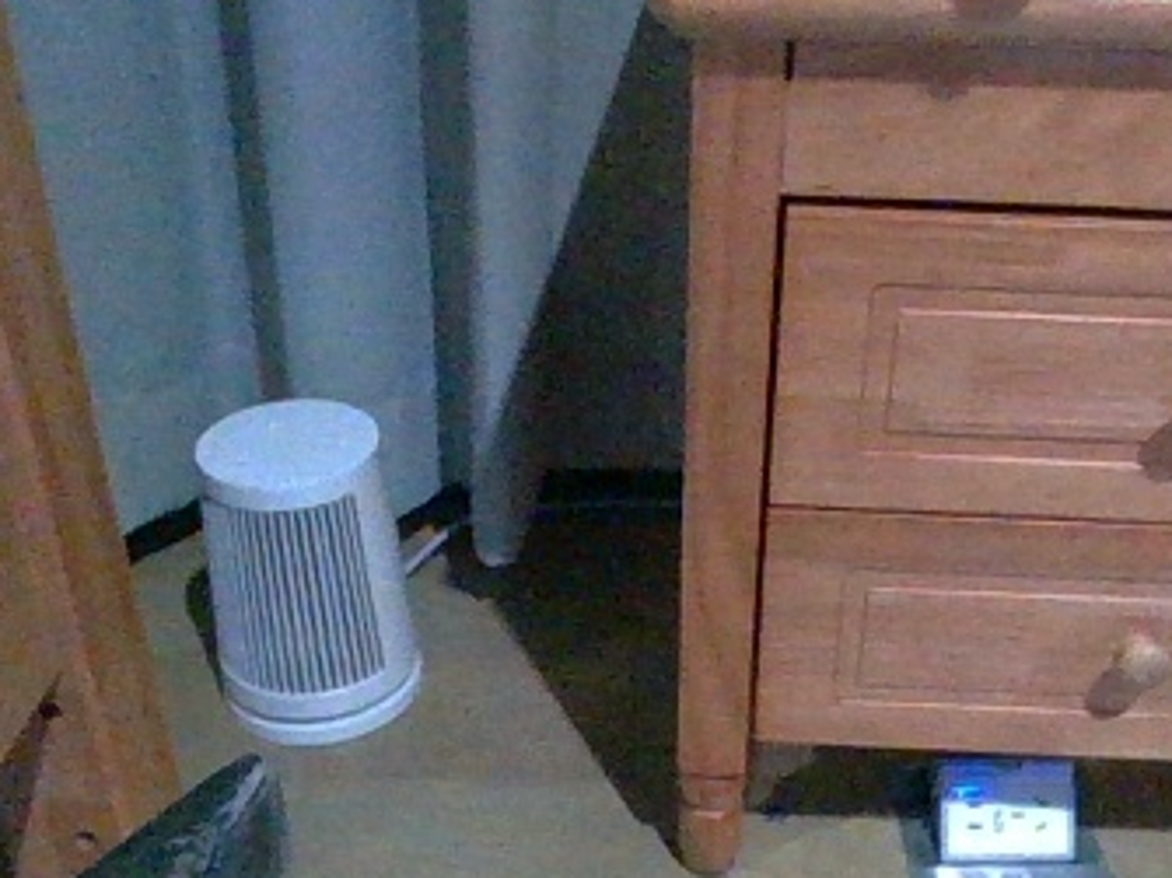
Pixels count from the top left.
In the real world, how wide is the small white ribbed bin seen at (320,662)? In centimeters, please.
11.4 centimeters or so.
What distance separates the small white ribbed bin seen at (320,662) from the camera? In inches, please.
Roughly 34.3 inches.
